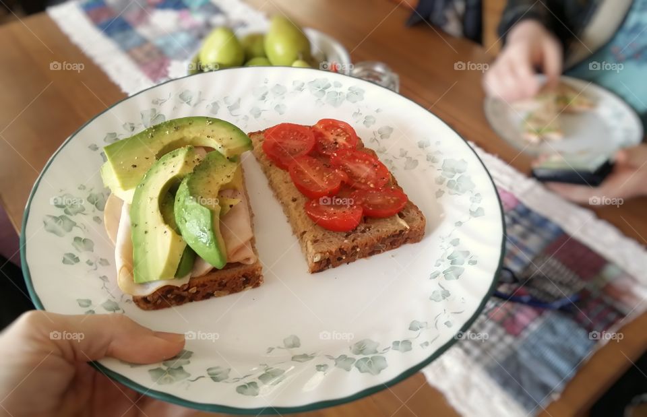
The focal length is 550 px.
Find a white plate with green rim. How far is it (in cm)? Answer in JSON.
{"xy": [290, 303], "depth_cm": 30.6}
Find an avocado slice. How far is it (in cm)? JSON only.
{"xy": [160, 144], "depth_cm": 32.3}
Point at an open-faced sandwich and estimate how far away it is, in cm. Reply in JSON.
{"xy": [180, 212], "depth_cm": 29.1}
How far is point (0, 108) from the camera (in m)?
0.42
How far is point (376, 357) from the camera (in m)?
0.28
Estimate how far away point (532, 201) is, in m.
0.38
